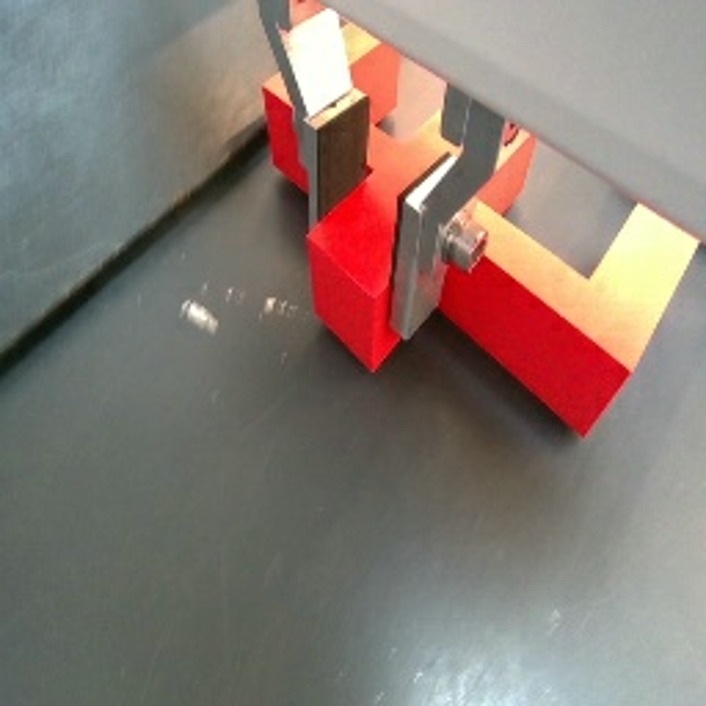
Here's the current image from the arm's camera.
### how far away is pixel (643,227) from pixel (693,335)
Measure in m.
0.045

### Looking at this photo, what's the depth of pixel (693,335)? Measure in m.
0.163

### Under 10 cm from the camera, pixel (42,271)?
No.

